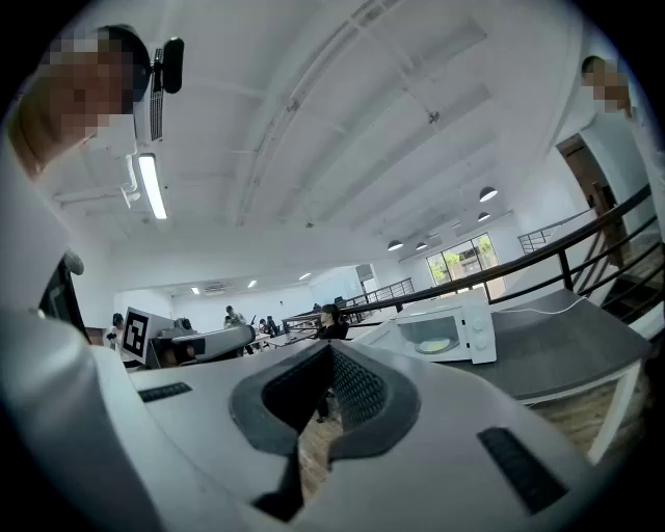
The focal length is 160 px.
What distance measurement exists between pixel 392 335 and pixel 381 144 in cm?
383.3

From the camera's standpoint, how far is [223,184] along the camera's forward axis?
2.595 meters

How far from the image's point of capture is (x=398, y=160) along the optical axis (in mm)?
3274

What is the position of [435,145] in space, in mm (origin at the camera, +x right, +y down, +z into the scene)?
(2652, -3046, 3009)

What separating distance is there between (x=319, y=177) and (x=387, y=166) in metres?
1.783

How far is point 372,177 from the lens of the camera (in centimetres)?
381.4

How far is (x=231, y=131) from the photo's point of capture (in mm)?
1697

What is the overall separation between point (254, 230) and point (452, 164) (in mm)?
6205

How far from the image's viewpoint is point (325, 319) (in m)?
2.031

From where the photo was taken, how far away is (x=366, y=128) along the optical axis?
221.5 centimetres

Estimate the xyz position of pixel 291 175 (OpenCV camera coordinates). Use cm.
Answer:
(-89.5, -198.6, 313.6)

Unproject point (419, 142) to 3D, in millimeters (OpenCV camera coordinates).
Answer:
(2021, -2835, 2824)

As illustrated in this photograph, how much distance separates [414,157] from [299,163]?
2947 mm

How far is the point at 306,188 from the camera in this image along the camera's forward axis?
3595 mm

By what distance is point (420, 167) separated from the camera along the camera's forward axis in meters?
3.744

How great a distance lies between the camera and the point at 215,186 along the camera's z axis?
2.551m

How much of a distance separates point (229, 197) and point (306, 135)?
6.857ft
